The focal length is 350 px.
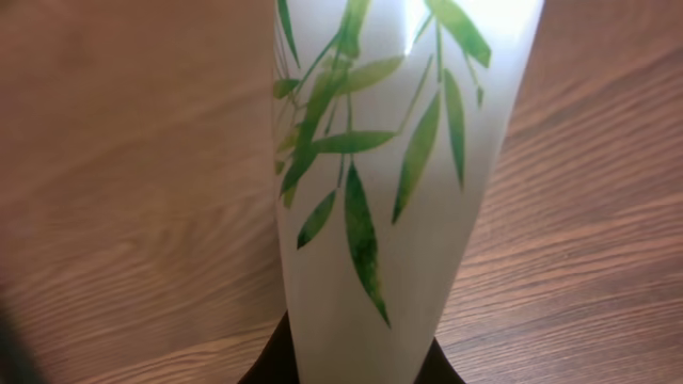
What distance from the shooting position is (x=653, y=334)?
12.21 inches

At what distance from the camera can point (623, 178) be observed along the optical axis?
298mm

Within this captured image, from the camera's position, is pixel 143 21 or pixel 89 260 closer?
pixel 143 21

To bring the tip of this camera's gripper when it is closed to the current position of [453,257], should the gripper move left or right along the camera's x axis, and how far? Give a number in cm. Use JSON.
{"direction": "right", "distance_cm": 10.2}

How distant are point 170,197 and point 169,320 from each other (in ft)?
0.410

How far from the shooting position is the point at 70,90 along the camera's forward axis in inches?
13.09

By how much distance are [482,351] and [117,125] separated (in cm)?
41.0

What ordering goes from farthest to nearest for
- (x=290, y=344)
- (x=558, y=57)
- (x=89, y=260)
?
(x=89, y=260), (x=558, y=57), (x=290, y=344)

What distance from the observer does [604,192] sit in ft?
0.986

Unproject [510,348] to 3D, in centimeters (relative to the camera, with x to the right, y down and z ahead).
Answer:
(15.7, 14.6, 32.2)

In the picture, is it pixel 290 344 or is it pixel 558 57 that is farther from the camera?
pixel 558 57

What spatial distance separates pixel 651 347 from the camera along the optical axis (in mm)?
311

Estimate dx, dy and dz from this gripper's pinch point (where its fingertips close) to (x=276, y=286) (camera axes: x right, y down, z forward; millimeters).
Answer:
(-63, 57, 239)

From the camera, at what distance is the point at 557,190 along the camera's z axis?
30.3 centimetres

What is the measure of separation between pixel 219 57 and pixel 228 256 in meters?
0.187

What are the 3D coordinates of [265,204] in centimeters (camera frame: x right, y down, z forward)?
(-7.3, 1.1, 32.7)

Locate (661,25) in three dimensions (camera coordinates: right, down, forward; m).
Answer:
(0.262, -0.138, 0.283)

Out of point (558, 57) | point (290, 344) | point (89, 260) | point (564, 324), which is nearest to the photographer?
point (290, 344)

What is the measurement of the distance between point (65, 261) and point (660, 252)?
0.565 meters

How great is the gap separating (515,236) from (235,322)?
0.279m

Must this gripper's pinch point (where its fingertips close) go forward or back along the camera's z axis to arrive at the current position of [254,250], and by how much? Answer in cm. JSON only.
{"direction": "forward", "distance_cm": 23.7}

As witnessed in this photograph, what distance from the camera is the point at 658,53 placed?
28.6 centimetres

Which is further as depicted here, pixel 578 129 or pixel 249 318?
pixel 249 318

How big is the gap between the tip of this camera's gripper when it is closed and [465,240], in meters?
0.246

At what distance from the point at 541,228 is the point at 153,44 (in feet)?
1.293

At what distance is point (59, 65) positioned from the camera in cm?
33.1

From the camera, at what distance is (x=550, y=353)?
31.9 centimetres
